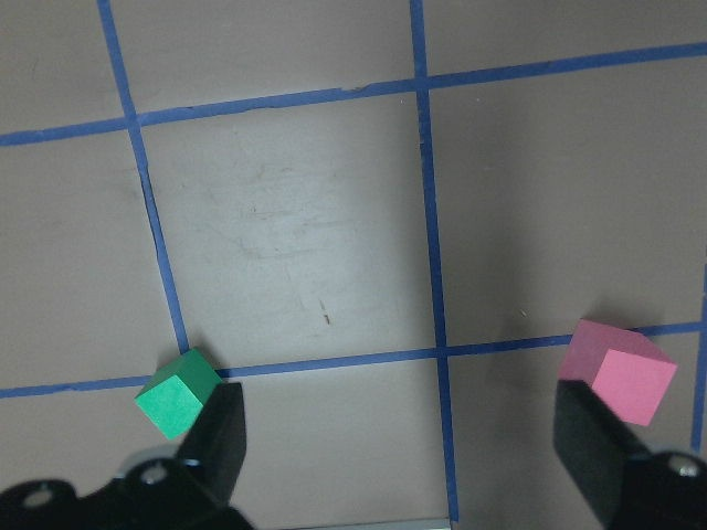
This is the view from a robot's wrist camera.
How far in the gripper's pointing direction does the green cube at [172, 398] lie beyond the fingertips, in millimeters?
255 millimeters

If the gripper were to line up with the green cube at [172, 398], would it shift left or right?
Left

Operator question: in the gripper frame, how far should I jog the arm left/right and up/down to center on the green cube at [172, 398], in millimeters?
178 millimeters to the left, 132 millimeters down

